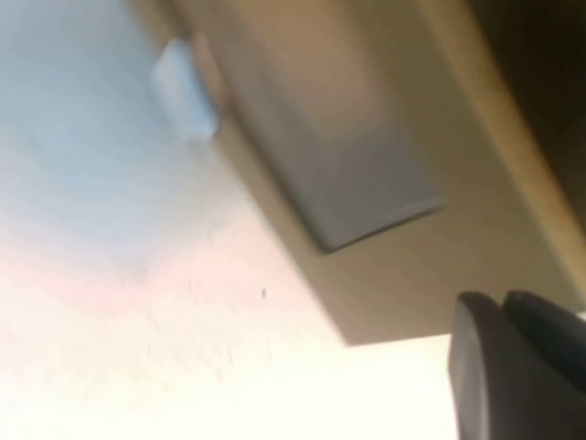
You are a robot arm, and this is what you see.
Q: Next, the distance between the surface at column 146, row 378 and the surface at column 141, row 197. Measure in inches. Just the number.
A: 4.8
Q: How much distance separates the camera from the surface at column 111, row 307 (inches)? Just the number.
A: 13.9
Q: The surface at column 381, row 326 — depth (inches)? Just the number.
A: 9.2
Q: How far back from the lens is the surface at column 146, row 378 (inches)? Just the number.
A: 13.9
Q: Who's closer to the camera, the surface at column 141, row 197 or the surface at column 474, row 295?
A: surface at column 474, row 295
